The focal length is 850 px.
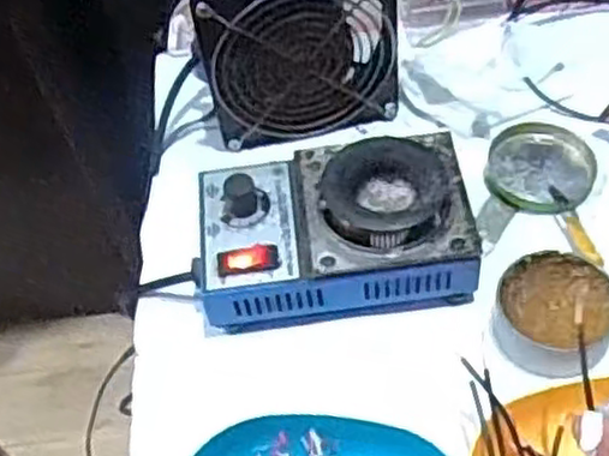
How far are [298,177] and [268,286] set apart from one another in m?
0.073

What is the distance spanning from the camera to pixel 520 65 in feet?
1.907

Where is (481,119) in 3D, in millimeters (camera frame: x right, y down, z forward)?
(114, -70, 546)

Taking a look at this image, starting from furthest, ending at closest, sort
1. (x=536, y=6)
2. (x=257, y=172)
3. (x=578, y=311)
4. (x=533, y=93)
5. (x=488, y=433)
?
(x=536, y=6) → (x=533, y=93) → (x=257, y=172) → (x=578, y=311) → (x=488, y=433)

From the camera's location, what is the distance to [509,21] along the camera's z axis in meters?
0.606

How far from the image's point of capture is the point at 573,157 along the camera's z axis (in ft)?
1.715

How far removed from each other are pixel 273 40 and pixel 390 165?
0.109 meters

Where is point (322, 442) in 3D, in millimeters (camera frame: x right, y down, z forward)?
(9, 106, 413)

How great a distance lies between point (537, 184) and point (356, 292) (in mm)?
144

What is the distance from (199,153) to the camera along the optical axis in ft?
1.855

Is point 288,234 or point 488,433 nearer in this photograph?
point 488,433

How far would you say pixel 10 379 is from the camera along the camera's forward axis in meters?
1.048

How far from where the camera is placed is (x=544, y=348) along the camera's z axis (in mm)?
433

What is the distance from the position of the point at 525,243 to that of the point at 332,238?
0.118m

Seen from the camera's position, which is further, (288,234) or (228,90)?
(228,90)

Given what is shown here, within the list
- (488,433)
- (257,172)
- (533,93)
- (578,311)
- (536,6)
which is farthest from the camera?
(536,6)

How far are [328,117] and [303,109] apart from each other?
0.019m

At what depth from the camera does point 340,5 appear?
1.689 ft

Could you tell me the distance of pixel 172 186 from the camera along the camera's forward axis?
1.815 feet

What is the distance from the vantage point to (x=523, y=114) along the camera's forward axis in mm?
554

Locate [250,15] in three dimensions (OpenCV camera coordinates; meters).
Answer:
(-0.031, -0.123, 0.498)

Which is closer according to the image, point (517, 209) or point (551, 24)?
point (517, 209)

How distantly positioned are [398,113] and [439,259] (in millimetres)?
156
